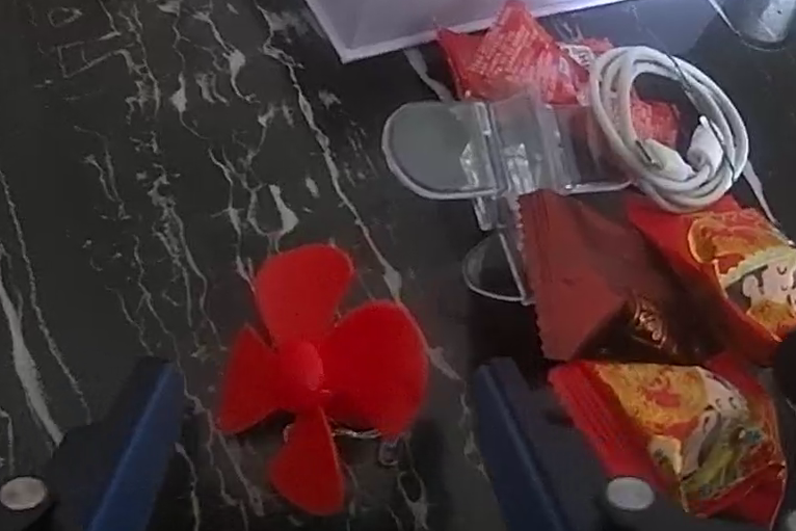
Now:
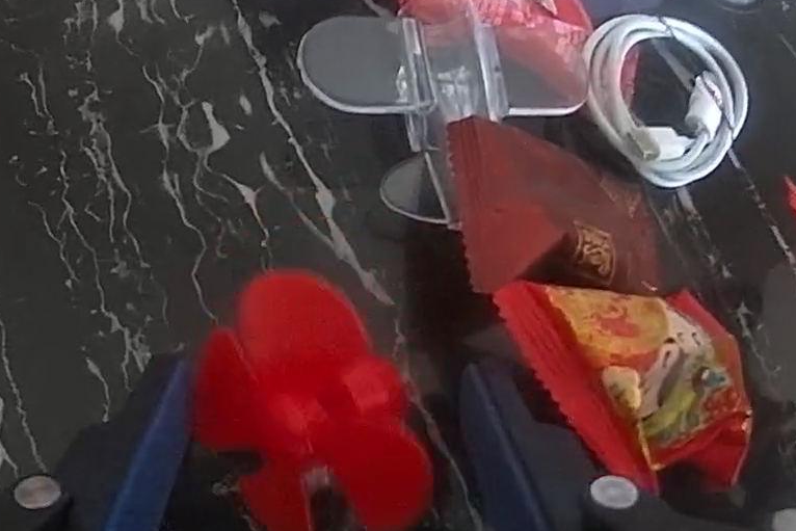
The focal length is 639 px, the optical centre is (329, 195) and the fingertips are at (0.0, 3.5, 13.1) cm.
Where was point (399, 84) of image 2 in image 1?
[465, 164]
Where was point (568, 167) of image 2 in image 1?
[624, 238]
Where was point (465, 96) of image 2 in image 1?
[525, 170]
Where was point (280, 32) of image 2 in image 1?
[340, 111]
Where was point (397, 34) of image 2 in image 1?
[467, 119]
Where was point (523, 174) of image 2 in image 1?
[585, 246]
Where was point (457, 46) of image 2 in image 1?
[516, 122]
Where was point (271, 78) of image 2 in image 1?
[335, 159]
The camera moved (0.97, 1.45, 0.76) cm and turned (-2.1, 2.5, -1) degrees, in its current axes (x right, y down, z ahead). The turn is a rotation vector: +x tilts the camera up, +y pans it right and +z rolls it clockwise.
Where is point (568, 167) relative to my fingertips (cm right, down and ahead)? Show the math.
Same point in image 1: (624, 238)
Lens distortion: too large to triangulate
Depth by eye ≈ 14.7 cm
Right of the camera ≈ 5.8 cm
Down from the camera ≈ -0.7 cm
Offset = (right, down, depth) − fingertips = (5.8, -0.7, 14.7) − (0.0, 3.5, 13.1) = (5.8, -4.2, 1.6) cm
Between the fingers? no
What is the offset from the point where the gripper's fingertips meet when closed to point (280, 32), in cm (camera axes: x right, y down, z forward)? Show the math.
Same point in image 1: (340, 111)
Lens distortion: small
Corrected for the turn = (340, 111) rotated by (2.1, -2.5, 1) degrees = (314, 87)
Shift in y = 87 − 32 = 55 px
Pixels from centre = 87 − 195 = -108 px
Depth = (focal length × move down − pixels from centre × move ahead) / shift = (639 × 1.45 − (-108) × 0.76) / 55 = (926.55 − (-82.08)) / 55 = 1008.63 / 55 = 18.3 cm
Right of the camera = (x − centre x) × depth / focal length = (280 − 329) × 18.3 / 639 = -1.4 cm
Down from the camera = (y − centre y) × depth / focal length = (32 − 195) × 18.3 / 639 = -4.7 cm
Offset = (right, down, depth) − fingertips = (-1.4, -4.7, 18.3) − (0.0, 3.5, 13.1) = (-1.4, -8.2, 5.2) cm
Between the fingers? no
